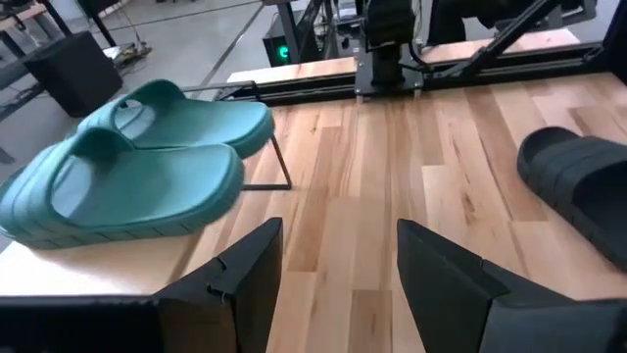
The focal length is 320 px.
Query: Is the teal slide at 101,190 beyond where the jaws end up after a 0.08 m advance along their pointing direction? Reply YES or NO.
Result: YES
Query: How far do the fingertips need to slide left or right to match up with the teal slide at 101,190? Answer in a sentence.
Result: It comes to 0.207 m to the left.
